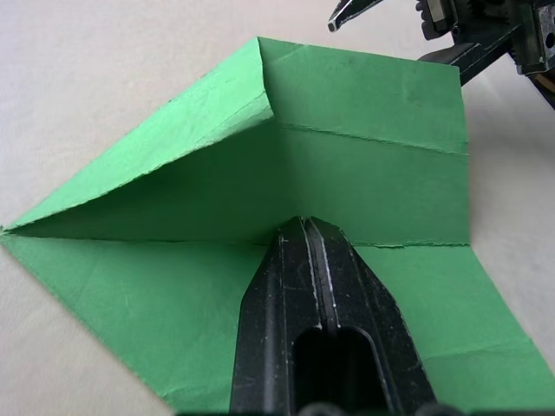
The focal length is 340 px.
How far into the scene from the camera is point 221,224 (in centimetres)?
9.3

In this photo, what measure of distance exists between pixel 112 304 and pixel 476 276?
0.11 m

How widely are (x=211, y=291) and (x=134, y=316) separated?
1.8cm

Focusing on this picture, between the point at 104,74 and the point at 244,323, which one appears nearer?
the point at 244,323

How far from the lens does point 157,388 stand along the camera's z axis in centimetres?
7.3

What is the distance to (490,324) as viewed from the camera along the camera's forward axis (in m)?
0.10

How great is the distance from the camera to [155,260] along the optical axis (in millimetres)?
85

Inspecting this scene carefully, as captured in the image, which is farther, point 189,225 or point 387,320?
point 189,225

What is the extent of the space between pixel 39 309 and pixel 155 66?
0.10 meters

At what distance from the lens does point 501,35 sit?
0.443 ft

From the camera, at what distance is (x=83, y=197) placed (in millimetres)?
82

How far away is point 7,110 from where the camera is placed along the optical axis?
10.2 centimetres

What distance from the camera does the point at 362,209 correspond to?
0.11 m

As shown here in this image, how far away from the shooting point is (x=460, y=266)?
0.379 feet

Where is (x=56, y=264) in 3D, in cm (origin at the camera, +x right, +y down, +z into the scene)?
(-5.1, 1.3, 7.8)

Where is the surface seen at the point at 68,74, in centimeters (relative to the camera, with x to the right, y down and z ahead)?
(-7.4, -4.7, 11.8)

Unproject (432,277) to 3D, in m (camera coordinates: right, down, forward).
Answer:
(0.049, 0.022, 0.108)

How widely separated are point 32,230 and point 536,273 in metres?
0.17

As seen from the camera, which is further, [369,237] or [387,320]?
[369,237]

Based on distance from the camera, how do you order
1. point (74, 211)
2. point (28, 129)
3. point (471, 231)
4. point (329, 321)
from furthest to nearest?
1. point (471, 231)
2. point (28, 129)
3. point (74, 211)
4. point (329, 321)

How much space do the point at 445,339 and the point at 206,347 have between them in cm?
6.6

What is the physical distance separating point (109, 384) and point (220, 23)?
162 millimetres

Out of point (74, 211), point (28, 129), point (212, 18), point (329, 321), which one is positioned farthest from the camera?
point (212, 18)
